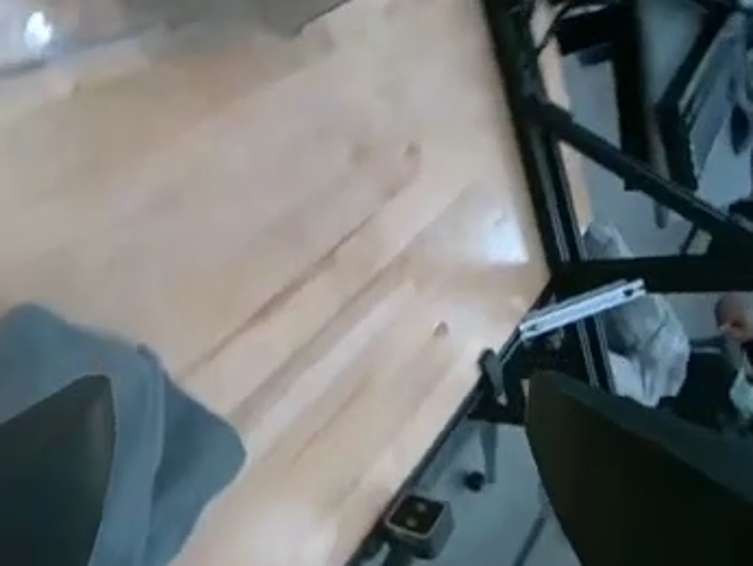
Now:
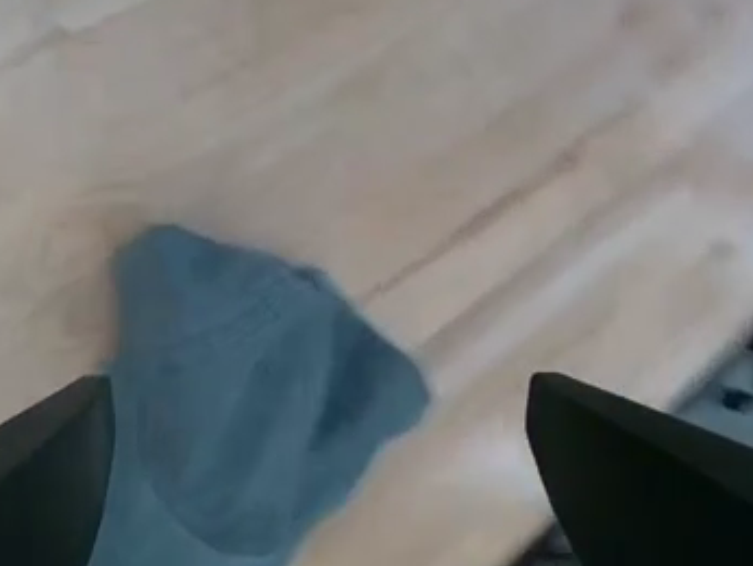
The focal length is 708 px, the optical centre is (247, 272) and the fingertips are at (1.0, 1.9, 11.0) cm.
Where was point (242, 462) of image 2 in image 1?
[100, 512]
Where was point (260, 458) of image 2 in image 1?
[114, 507]
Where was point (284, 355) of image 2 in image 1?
[132, 415]
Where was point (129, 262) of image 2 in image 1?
out of view
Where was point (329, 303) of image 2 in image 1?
[161, 374]
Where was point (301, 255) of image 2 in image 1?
[133, 333]
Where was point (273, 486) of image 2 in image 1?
[127, 533]
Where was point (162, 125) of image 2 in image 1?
[12, 226]
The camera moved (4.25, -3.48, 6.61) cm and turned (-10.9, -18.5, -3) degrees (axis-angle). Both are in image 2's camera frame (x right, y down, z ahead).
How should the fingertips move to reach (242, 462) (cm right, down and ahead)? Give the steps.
Same point in image 1: (100, 512)
Lens distortion: small
With the camera's turn undone = (100, 512) rotated by (10.9, 18.5, 3) degrees = (325, 364)
Disparity in y = 364 - 462 = -98 px
Pixels from centre = 364 - 272 = 92 px
Depth = (focal length * move down - pixels from centre * move ahead) / disparity = (708 * (-3.48) - 92 * 6.61) / (-98) = (-2463.84 - 608.12) / (-98) = -3071.96 / (-98) = 31.3 cm
Right of the camera = (x - centre x) * depth / focal length = (242 - 247) * 31.3 / 708 = -0.2 cm
Down from the camera = (y - centre y) * depth / focal length = (462 - 272) * 31.3 / 708 = 8.4 cm
Offset = (right, down, depth) - fingertips = (-0.2, 8.4, 31.3) - (1.0, 1.9, 11.0) = (-1.2, 6.5, 20.3) cm
Would the fingertips close on that exact spot? no
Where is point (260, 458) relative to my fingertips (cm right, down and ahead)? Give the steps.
Same point in image 1: (114, 507)
Lens distortion: small
With the camera's turn undone = (114, 507) rotated by (10.9, 18.5, 3) degrees = (338, 361)
Disparity in y = 361 - 458 = -97 px
Pixels from centre = 361 - 272 = 89 px
Depth = (focal length * move down - pixels from centre * move ahead) / disparity = (708 * (-3.48) - 89 * 6.61) / (-97) = (-2463.84 - 588.29) / (-97) = -3052.13 / (-97) = 31.5 cm
Right of the camera = (x - centre x) * depth / focal length = (260 - 247) * 31.5 / 708 = 0.6 cm
Down from the camera = (y - centre y) * depth / focal length = (458 - 272) * 31.5 / 708 = 8.3 cm
Offset = (right, down, depth) - fingertips = (0.6, 8.3, 31.5) - (1.0, 1.9, 11.0) = (-0.4, 6.4, 20.5) cm
Would the fingertips close on that exact spot? no
